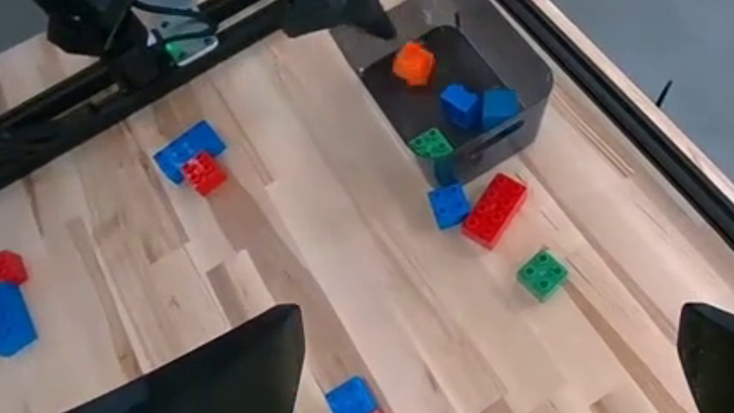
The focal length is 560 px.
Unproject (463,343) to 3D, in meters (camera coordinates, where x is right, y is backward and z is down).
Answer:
(0.083, -0.467, 0.117)

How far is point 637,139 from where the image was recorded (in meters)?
0.499

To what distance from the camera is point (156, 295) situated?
0.556 m

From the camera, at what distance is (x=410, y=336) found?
481mm

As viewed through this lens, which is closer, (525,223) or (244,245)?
(525,223)

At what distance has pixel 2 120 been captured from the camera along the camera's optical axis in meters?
0.674

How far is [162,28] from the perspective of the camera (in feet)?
2.183

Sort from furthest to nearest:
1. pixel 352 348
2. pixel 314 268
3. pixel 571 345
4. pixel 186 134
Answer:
pixel 186 134
pixel 314 268
pixel 352 348
pixel 571 345

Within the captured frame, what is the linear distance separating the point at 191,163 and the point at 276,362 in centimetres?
51.8

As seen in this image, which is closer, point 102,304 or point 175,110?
point 102,304

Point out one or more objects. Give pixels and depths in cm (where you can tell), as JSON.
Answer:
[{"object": "green block", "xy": [433, 143]}, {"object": "orange block", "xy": [412, 62], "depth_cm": 57.1}]

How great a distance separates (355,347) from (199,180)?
0.752 ft

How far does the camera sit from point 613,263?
1.518 feet

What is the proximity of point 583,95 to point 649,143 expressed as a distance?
0.083 m

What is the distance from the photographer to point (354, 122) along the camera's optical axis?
1.929 feet

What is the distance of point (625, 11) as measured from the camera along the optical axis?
1.589m

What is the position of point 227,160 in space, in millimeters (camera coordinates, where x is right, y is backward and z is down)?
(-141, -604, -47)

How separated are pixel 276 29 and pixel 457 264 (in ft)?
1.160
